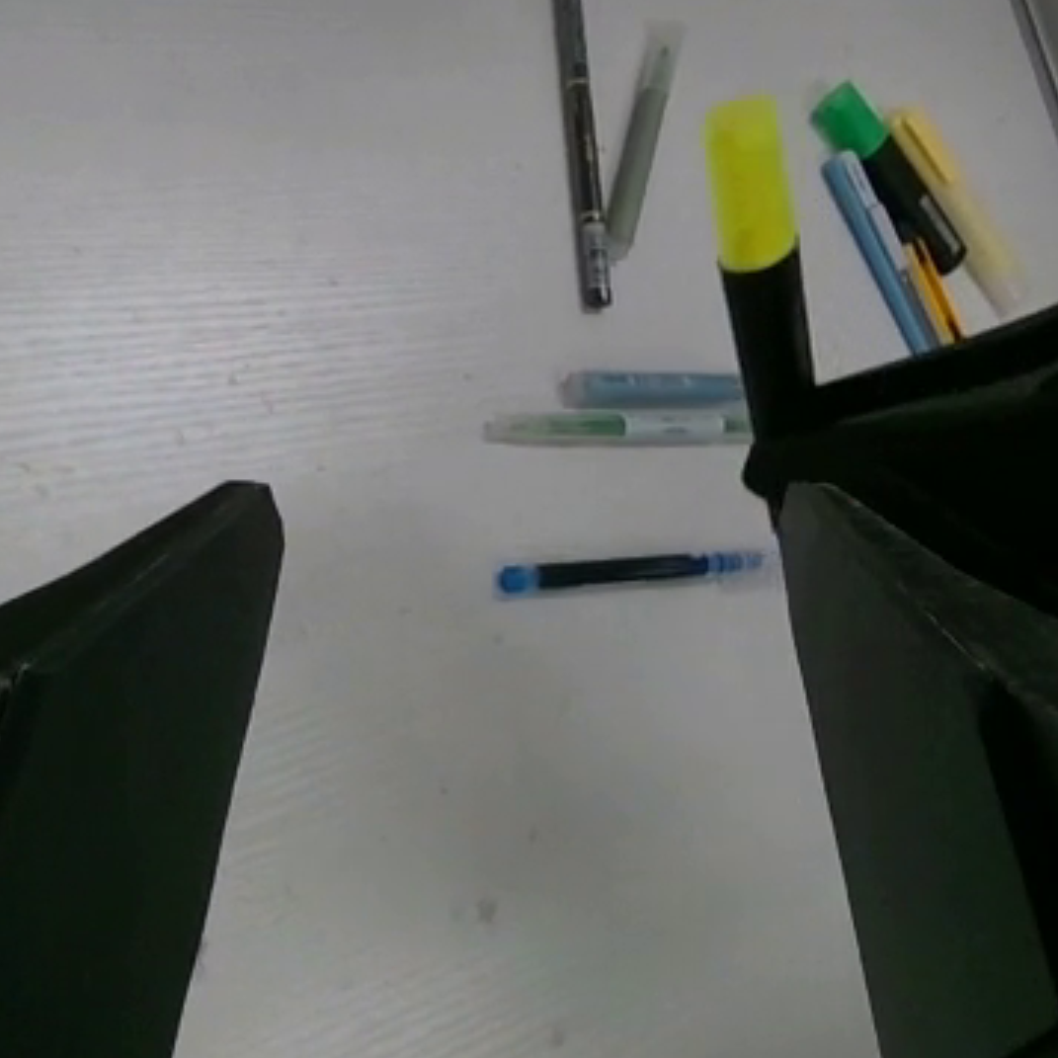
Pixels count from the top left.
Give me the longest visible dimension of the highlighter at (757, 241).
about 7.7 cm
Please tell me the depth of the green cap as seen from the camera.
about 54.4 cm
Check whether the width of the highlighter at (757, 241) is under 3 cm. Return a boolean.
true
What distance separates the marker at (573, 51) from the camera?
about 46.6 cm
